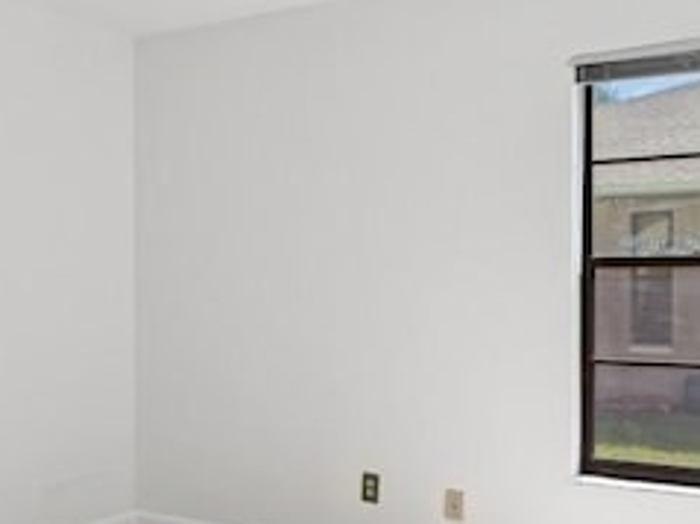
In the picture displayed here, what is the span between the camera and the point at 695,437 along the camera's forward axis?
3.15 meters

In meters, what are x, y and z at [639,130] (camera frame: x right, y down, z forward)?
(1.06, -0.48, 3.25)

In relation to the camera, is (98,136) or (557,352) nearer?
(557,352)

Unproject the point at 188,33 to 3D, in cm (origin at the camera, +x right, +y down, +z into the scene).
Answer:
(-76, -108, 423)

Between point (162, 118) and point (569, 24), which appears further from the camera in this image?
point (162, 118)

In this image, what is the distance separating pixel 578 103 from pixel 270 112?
139 cm

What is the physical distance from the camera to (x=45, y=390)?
12.9 ft

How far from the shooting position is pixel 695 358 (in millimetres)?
3143

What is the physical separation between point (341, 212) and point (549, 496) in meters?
1.43

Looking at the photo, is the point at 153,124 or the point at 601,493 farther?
the point at 153,124

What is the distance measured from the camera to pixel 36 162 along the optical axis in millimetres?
3908

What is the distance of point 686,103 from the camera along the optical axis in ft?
10.4

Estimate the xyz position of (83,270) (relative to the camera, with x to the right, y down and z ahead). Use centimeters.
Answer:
(-124, 4, 414)

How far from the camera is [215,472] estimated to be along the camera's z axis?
4.12 meters

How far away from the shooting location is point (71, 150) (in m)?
4.07

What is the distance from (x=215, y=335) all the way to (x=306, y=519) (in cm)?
94

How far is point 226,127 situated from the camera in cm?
410

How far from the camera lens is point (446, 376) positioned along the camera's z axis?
3.52m

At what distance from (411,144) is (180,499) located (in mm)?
2017

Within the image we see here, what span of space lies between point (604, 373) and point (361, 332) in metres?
1.01

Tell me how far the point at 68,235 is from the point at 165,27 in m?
1.09
